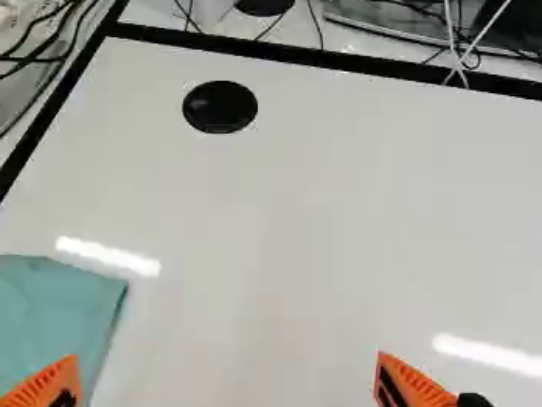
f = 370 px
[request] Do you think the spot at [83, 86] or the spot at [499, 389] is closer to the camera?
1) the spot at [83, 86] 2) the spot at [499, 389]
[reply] 2)
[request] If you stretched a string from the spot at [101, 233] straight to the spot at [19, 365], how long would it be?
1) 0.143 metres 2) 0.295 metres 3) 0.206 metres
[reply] 1)
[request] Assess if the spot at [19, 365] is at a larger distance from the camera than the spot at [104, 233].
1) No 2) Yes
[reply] 1)
